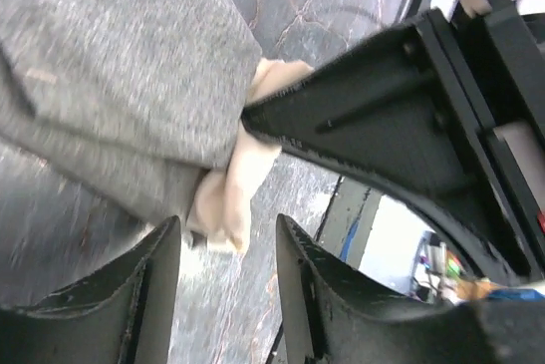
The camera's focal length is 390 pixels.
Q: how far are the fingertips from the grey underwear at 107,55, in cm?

Approximately 7.3 cm.

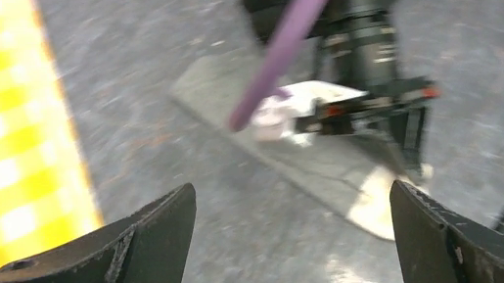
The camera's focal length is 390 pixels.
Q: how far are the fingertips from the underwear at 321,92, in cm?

Approximately 13.3 cm.

